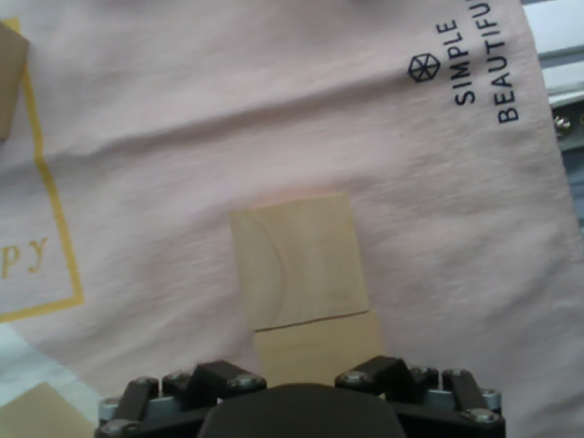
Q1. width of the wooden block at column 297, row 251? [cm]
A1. 5.9 centimetres.

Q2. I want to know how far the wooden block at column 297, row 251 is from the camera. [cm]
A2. 27.3 centimetres.

